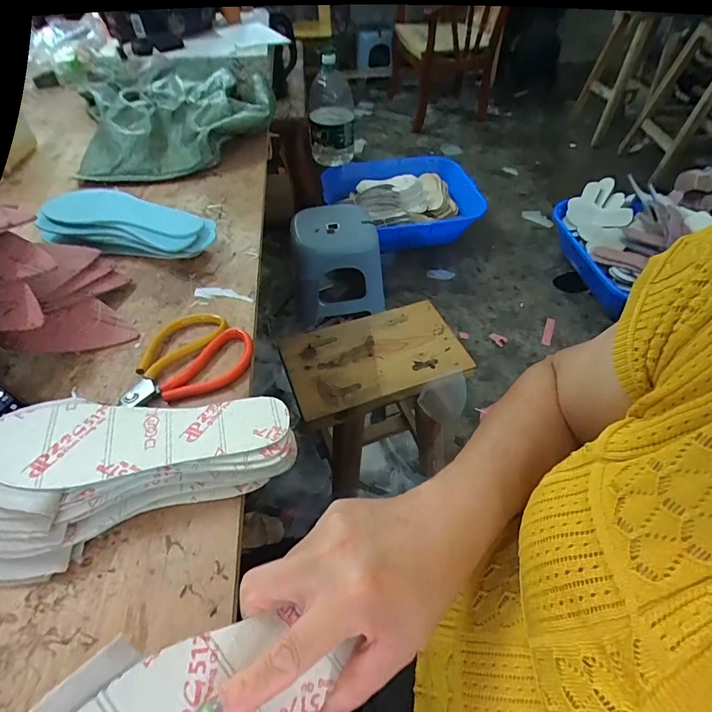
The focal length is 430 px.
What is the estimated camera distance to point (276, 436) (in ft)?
1.102

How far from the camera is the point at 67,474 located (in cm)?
30.6

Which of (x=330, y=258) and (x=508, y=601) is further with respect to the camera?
(x=330, y=258)

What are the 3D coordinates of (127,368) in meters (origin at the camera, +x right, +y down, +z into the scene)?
(-0.233, 0.012, 0.435)

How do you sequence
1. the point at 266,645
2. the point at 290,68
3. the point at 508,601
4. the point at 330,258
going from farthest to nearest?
the point at 290,68 → the point at 330,258 → the point at 508,601 → the point at 266,645

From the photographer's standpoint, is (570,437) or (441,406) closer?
(570,437)

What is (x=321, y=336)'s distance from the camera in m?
0.815

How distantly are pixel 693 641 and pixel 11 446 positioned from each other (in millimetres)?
416

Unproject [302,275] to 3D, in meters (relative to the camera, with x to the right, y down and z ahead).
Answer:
(-0.175, -0.264, 1.405)

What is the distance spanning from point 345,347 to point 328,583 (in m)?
0.603

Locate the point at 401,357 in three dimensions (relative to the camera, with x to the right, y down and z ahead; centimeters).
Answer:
(8.4, 0.4, 78.7)

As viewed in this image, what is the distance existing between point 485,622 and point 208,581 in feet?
0.621

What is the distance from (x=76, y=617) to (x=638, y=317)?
407mm

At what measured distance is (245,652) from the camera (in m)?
0.213

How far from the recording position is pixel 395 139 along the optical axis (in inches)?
93.53

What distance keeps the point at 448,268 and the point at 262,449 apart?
4.647 ft

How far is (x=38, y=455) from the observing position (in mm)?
315

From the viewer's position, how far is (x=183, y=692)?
19.2cm

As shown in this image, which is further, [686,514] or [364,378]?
[364,378]

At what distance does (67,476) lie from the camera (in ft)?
0.998

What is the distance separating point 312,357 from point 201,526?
0.476 metres

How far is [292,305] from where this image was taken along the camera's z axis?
4.706 ft

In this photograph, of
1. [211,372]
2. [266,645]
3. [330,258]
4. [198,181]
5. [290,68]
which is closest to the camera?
[266,645]
